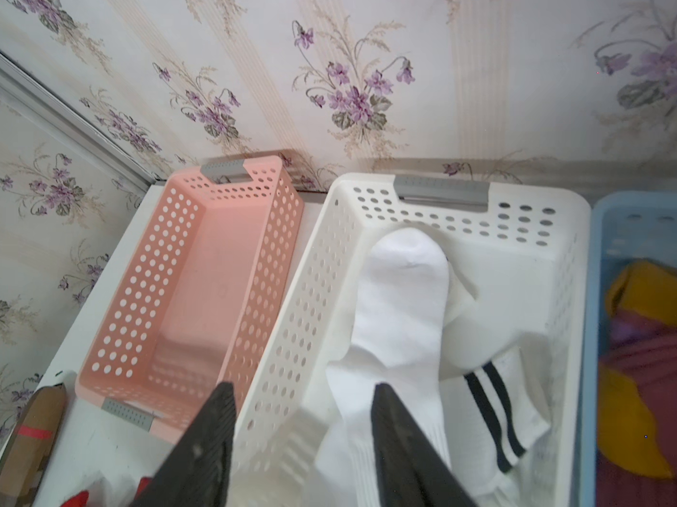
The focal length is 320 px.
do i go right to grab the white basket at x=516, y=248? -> yep
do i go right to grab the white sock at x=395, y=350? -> yep
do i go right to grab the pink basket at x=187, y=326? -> nope
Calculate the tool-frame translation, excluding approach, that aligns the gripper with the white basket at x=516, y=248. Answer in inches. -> right 8.0 inches and down 2.8 inches
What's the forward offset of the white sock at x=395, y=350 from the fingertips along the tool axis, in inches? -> 5.3 inches
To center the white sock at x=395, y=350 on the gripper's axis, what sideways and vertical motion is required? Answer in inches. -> right 3.2 inches and down 5.0 inches
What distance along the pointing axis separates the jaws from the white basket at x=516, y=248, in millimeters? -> 197 millimeters
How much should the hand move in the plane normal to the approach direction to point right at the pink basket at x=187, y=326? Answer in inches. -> left 6.1 inches and down 9.4 inches
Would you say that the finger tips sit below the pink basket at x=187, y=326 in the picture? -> yep
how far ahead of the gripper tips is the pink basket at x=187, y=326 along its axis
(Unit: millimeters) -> 275 millimeters
